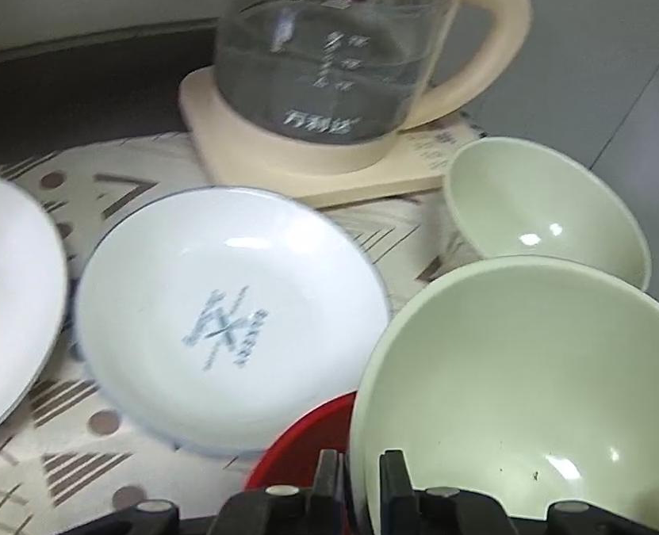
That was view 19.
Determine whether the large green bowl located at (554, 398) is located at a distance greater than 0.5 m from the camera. nope
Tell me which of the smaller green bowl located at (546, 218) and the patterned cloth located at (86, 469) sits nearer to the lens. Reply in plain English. The patterned cloth, I think.
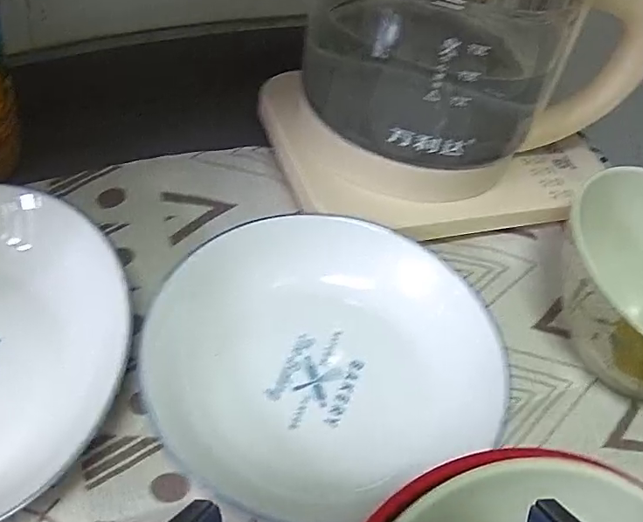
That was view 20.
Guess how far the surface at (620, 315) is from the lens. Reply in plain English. The camera is 0.279 m from the surface at (620, 315).
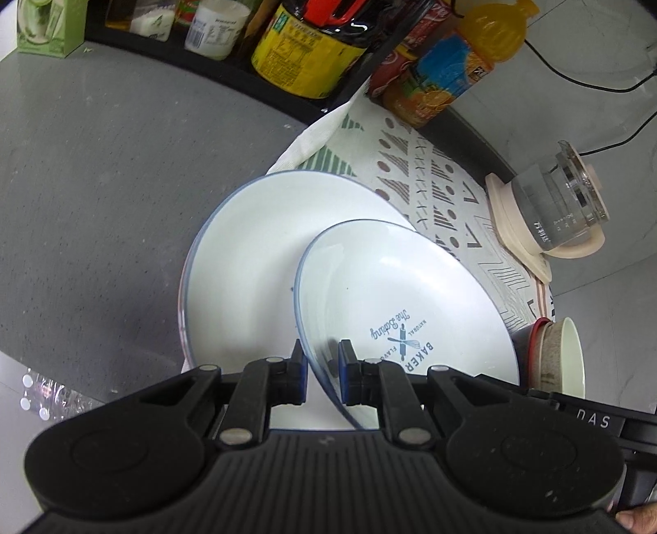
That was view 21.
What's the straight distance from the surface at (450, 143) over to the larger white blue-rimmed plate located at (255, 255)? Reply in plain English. Best guess: 0.420 m.
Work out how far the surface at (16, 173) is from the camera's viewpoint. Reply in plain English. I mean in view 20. Maybe 0.381 m.
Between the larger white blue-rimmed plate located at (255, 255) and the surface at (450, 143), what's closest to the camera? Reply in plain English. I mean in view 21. Going with the larger white blue-rimmed plate located at (255, 255).
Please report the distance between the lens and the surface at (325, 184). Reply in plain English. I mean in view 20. I'd estimate 0.375 m.
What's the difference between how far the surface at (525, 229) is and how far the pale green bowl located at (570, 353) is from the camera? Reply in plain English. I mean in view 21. Estimated 0.137 m.
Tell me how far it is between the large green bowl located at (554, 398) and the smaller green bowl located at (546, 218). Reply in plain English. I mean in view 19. approx 0.233 m
